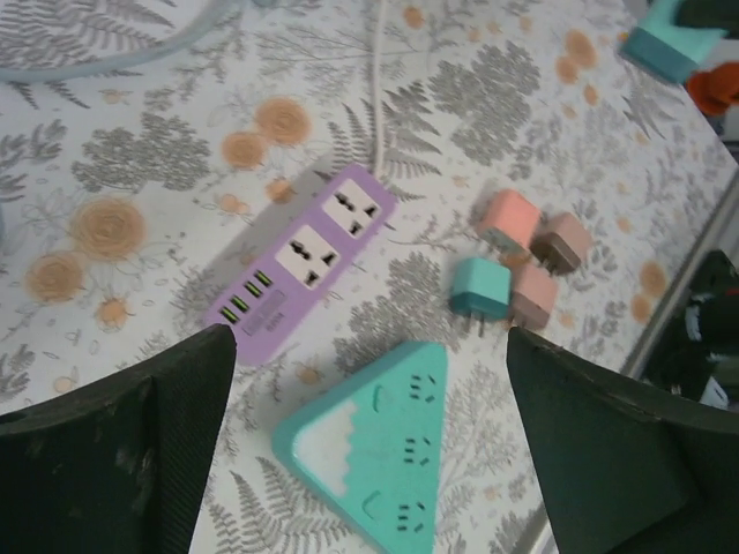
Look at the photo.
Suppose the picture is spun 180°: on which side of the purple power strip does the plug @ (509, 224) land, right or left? Left.
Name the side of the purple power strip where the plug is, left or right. Right.
